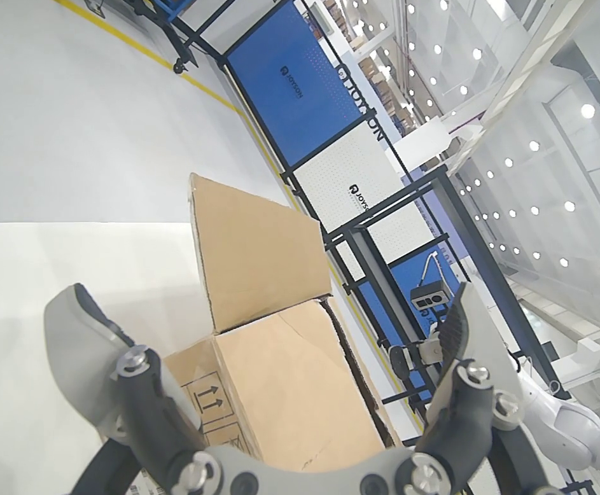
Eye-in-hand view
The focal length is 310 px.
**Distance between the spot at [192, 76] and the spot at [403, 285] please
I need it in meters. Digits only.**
2.78

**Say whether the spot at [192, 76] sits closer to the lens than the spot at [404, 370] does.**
no

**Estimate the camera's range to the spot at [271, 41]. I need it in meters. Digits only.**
3.40

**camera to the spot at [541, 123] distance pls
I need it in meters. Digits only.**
5.19

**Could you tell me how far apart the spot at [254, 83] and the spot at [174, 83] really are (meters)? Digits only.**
1.36

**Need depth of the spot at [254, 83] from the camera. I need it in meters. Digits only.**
3.50

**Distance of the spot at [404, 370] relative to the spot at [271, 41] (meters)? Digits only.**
3.80

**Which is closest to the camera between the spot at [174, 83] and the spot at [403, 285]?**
spot at [174, 83]

